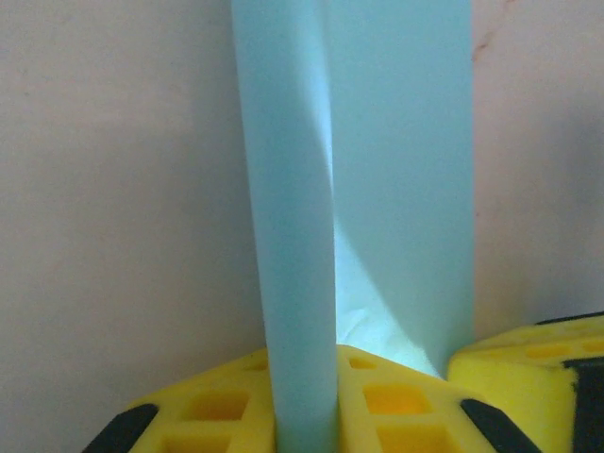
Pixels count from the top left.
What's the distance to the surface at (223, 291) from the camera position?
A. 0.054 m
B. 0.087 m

B

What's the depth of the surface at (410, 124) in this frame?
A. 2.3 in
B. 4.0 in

B

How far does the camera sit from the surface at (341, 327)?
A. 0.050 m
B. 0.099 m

B

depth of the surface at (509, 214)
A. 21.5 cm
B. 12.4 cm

B

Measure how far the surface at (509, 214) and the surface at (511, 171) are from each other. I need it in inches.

0.6 in

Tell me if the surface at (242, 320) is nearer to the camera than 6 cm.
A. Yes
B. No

B

